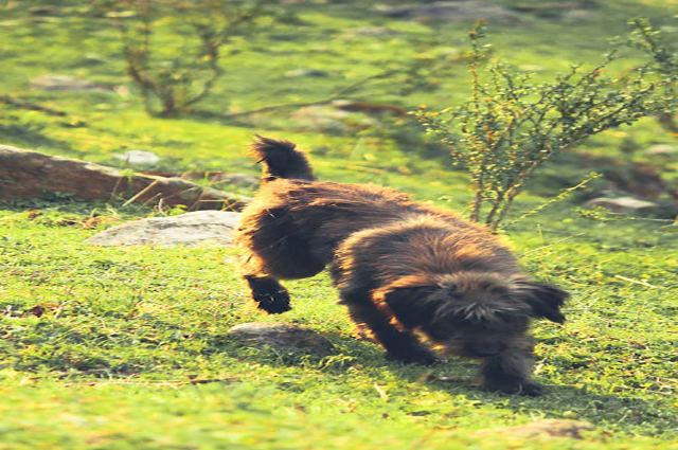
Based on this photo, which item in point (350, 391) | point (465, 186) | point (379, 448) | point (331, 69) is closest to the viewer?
point (379, 448)

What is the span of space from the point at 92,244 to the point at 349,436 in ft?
24.4

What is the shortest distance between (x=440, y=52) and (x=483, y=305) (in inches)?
752

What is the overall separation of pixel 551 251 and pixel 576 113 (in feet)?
5.17

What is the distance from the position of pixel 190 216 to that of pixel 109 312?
16.0ft

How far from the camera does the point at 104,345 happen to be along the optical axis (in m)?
9.90

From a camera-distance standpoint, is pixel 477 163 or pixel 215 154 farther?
pixel 215 154

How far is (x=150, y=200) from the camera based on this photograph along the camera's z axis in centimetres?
1675

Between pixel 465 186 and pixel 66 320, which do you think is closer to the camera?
pixel 66 320

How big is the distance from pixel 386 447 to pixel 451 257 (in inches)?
135

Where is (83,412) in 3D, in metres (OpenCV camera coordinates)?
(-0.99, 0.72, 7.09)

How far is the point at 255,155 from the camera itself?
42.0ft

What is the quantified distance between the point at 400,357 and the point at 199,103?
14.5m

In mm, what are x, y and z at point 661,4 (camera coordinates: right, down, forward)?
(5983, -4087, 34156)

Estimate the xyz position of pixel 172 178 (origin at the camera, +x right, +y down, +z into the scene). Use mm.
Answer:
(-1553, -434, 17141)

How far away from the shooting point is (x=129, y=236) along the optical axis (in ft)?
48.1

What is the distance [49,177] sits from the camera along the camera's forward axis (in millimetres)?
16469

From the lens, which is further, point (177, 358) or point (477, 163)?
point (477, 163)

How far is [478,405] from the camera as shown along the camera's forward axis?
30.1 ft

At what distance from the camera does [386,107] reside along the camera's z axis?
2394 cm

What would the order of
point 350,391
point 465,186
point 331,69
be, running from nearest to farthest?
point 350,391
point 465,186
point 331,69

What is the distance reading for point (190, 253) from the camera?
14258 millimetres

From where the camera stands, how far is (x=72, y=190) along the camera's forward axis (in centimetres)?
1666
